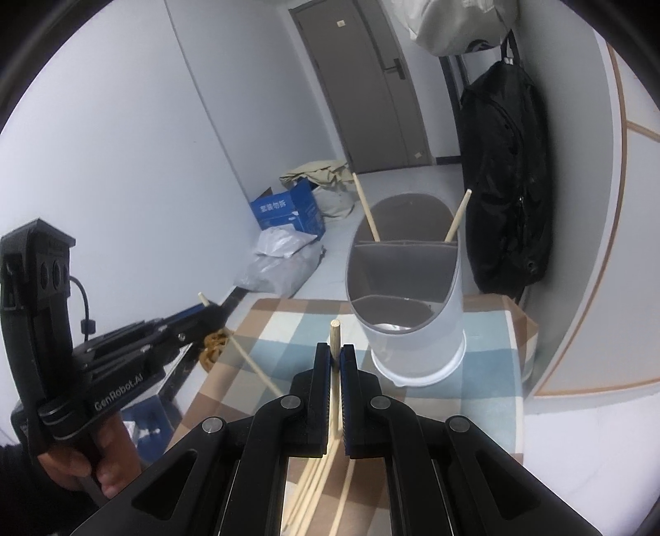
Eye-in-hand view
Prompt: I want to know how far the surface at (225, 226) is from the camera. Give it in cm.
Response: 121.6 centimeters.

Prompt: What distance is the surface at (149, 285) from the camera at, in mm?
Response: 859 millimeters.

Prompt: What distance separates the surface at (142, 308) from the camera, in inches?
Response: 32.7 inches.

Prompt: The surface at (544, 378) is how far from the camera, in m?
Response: 0.351 meters.

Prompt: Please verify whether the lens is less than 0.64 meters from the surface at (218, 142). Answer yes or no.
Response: No.

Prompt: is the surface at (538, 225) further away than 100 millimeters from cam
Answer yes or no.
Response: Yes.

